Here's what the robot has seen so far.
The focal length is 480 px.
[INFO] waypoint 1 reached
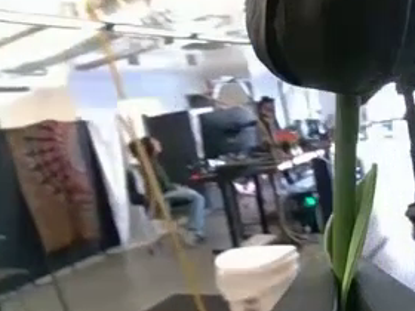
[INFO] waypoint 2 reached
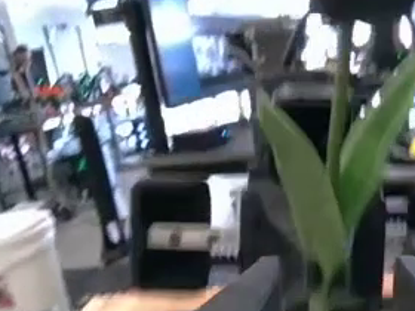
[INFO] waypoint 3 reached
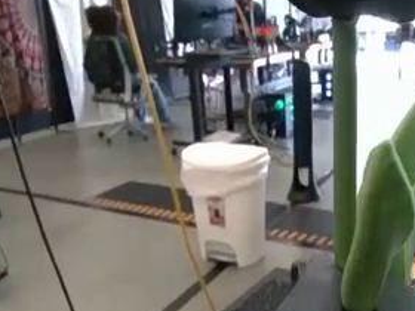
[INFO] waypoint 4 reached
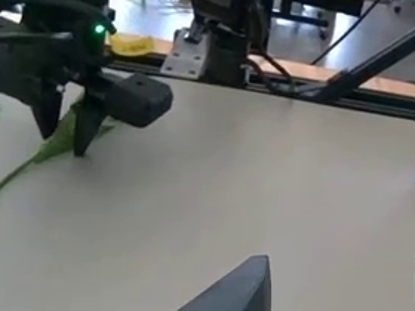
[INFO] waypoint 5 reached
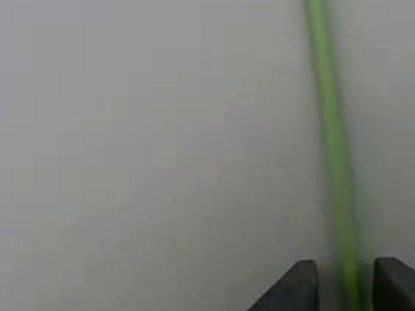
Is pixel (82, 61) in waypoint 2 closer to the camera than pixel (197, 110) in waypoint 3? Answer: Nope
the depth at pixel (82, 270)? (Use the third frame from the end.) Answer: 9.2ft
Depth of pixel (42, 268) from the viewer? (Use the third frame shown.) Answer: 9.4ft
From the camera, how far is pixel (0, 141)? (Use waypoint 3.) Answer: 17.9ft
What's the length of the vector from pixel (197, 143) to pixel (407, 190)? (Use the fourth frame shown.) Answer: 0.8ft
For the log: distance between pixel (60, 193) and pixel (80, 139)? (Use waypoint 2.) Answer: 4.5ft
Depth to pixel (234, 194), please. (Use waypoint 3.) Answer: 8.2ft
